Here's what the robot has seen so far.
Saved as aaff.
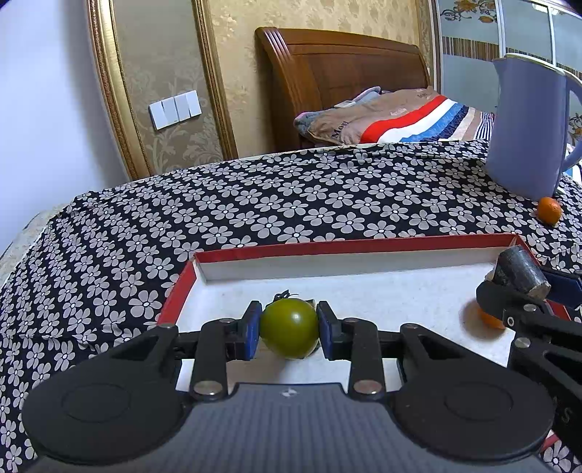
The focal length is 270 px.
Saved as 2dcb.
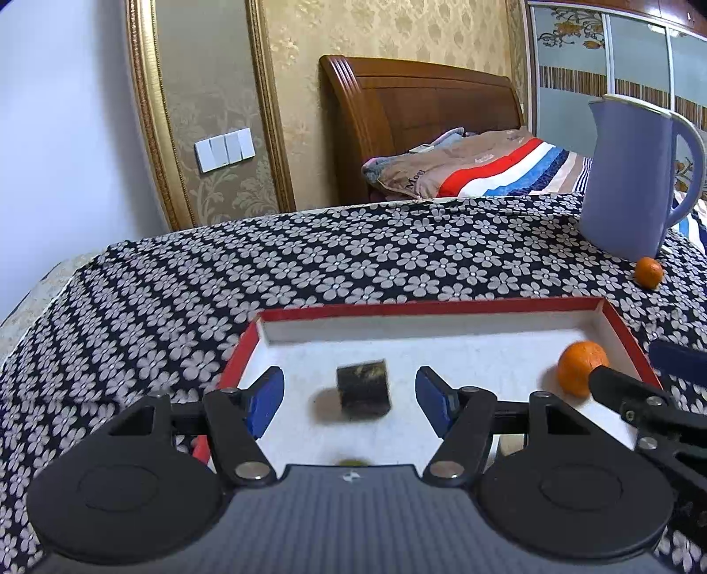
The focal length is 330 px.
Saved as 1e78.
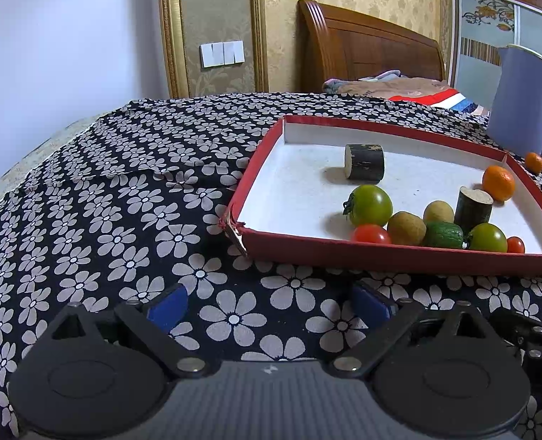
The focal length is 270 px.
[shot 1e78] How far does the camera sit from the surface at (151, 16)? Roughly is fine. 67 centimeters
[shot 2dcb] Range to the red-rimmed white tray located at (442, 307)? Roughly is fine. 26 centimeters
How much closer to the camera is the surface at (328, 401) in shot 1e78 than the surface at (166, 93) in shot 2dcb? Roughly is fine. 60 centimeters
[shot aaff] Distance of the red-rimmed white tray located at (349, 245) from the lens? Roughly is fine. 22 centimeters
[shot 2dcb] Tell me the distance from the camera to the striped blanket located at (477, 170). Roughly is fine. 101 centimeters
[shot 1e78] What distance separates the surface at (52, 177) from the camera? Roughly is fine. 30 centimeters
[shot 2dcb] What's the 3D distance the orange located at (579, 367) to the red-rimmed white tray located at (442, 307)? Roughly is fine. 12 centimeters
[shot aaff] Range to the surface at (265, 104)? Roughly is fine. 105 centimeters
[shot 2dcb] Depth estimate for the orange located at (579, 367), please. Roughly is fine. 19 centimeters
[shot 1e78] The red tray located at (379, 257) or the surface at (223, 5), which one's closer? The red tray located at (379, 257)
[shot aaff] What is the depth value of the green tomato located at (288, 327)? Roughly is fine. 13 centimeters
